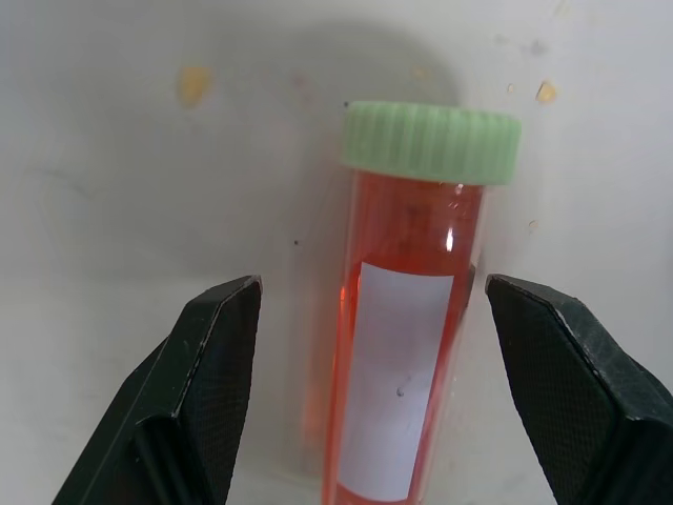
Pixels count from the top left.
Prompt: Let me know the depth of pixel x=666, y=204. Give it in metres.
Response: ~0.104 metres.

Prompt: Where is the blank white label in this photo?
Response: The blank white label is on the side of the tube.

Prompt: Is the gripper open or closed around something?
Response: Open, not gripping anything

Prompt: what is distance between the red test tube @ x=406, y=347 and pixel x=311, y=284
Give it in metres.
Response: ~0.032 metres.

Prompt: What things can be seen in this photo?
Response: A capped tube with a white label lies on a pale, stained surface between two black gripper fingers.

